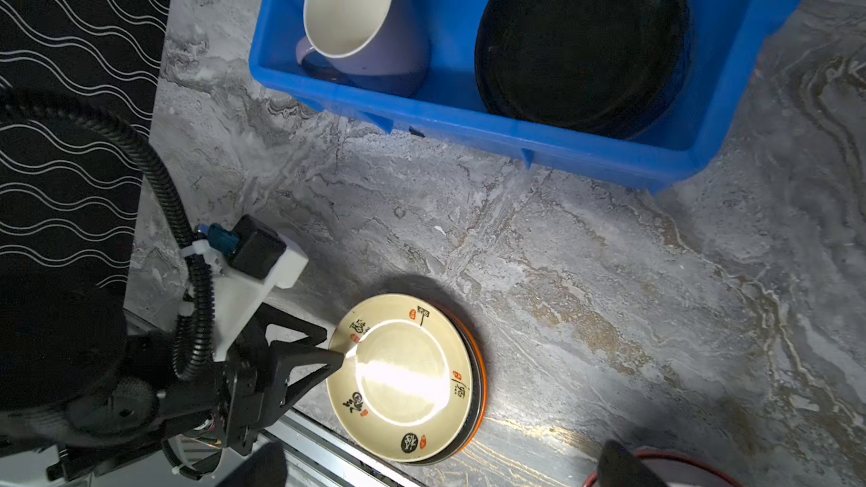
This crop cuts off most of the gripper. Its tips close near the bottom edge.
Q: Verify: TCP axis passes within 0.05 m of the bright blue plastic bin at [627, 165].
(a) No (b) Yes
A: (a) No
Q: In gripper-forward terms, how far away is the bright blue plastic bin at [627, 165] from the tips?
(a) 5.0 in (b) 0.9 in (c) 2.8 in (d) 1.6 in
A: (a) 5.0 in
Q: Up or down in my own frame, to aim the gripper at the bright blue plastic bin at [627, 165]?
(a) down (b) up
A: (b) up
